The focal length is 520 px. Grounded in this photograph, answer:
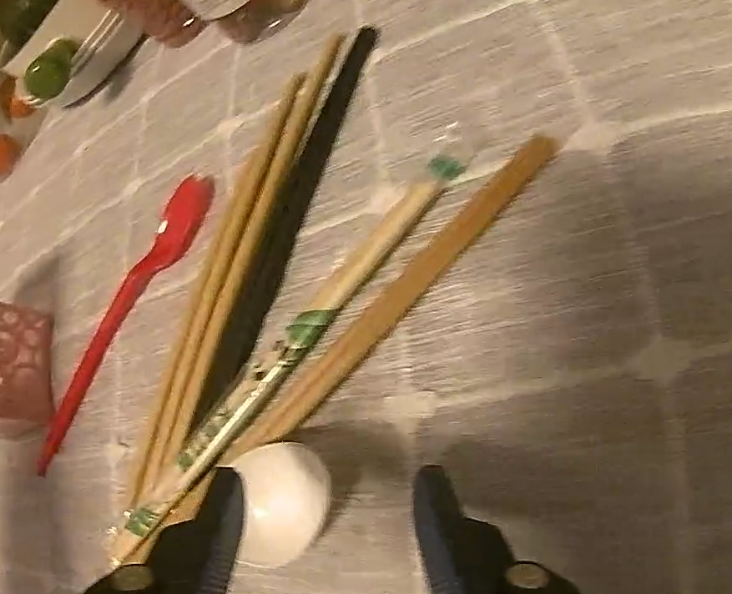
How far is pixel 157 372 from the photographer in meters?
0.20

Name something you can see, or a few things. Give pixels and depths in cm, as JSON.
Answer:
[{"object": "white spoon", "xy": [283, 502], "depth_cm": 12.8}, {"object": "chopsticks", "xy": [270, 264], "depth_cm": 18.1}]

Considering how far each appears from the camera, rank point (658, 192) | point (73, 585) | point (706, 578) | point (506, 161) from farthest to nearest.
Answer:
point (73, 585) → point (506, 161) → point (658, 192) → point (706, 578)

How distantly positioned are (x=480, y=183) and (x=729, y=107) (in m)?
0.08

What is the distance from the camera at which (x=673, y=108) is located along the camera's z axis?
0.13 m

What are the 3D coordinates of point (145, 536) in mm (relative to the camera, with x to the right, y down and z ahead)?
(-82, 88, 165)

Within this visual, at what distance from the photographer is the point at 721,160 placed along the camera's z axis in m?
0.12

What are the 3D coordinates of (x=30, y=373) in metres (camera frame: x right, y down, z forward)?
(-0.185, 0.038, 0.238)

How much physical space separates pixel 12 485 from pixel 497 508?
0.29 m

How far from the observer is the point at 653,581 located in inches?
3.73

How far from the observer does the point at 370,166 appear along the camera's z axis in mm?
176

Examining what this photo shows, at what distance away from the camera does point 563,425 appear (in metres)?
0.12

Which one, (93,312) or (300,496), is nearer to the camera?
(300,496)

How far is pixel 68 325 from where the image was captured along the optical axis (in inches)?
9.89

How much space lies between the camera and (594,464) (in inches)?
4.44

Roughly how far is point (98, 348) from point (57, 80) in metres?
0.17

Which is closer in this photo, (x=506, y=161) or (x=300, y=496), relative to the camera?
(x=300, y=496)

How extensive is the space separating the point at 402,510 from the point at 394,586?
0.073 ft
